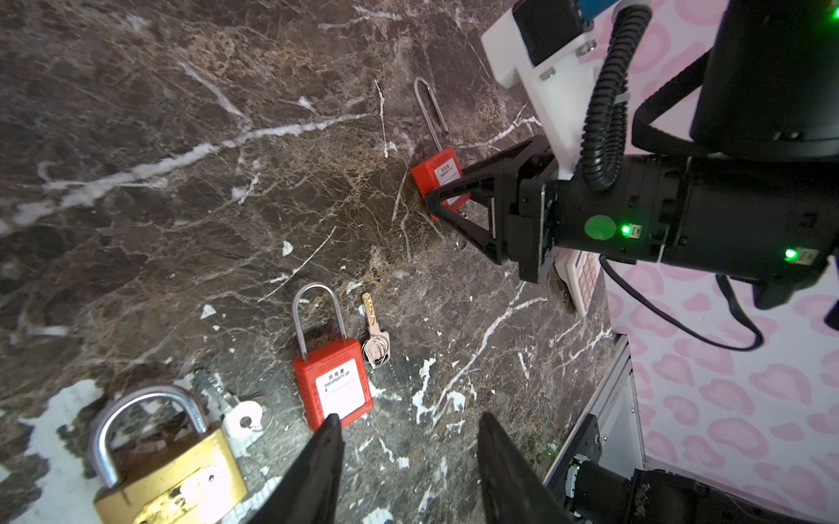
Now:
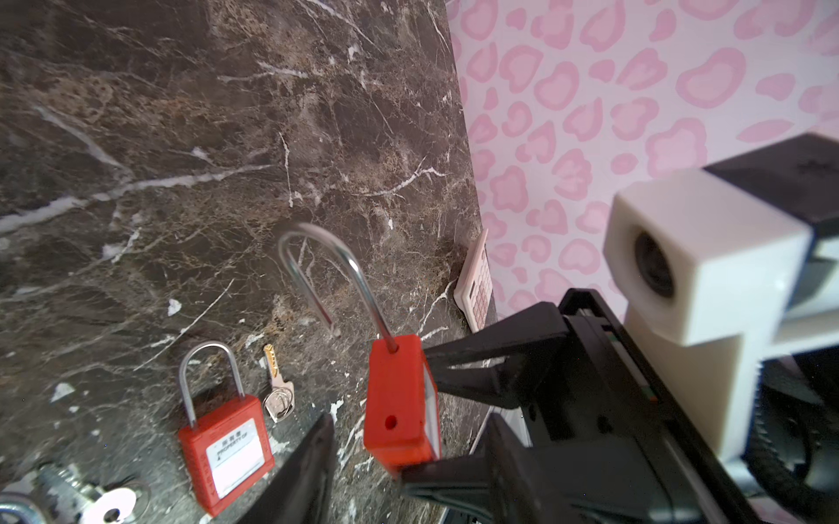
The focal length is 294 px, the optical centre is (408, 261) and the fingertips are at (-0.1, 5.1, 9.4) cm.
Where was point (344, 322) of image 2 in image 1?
[437, 280]
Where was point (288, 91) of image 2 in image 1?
[383, 35]
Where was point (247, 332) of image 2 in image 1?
[348, 279]
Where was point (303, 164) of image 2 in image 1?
[398, 113]
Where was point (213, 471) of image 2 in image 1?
[321, 401]
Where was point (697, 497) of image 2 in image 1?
out of view
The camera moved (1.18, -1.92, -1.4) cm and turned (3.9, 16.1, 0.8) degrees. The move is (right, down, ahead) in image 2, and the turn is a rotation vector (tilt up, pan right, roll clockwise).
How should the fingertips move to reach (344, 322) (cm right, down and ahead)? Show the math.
In image 1: (437, 280)
Lens distortion: small, but non-square pixels can throw off triangulation
Depth ≈ 27.4 cm
Right of the camera ≈ -5.9 cm
Down from the camera ≈ 5.3 cm
Offset = (right, down, depth) - fingertips = (-5.9, 5.3, 27.4) - (-0.1, 5.1, 9.4) = (-5.8, 0.2, 18.0) cm
Between the fingers? no
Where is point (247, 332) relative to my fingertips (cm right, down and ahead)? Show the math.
In image 1: (348, 279)
Lens distortion: small, but non-square pixels can throw off triangulation
Depth ≈ 20.3 cm
Right of the camera ≈ -11.0 cm
Down from the camera ≈ 4.6 cm
Offset = (right, down, depth) - fingertips = (-11.0, 4.6, 20.3) - (-0.1, 5.1, 9.4) = (-10.9, -0.5, 10.9) cm
Between the fingers? no
